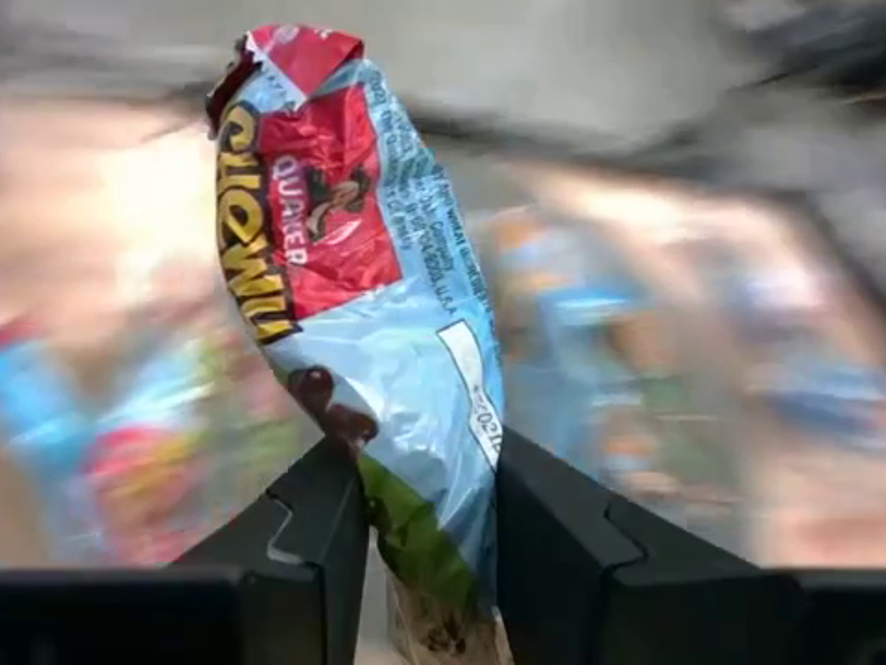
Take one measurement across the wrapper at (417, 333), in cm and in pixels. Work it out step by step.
Physical size ≈ 3.5 cm
Opposite edges: (282, 381), (491, 308)
Size in pixels = √((491 - 282)² + (381 - 308)²) = 221 px
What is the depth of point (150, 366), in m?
0.290
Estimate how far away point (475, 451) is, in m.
0.086
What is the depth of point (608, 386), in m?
0.407
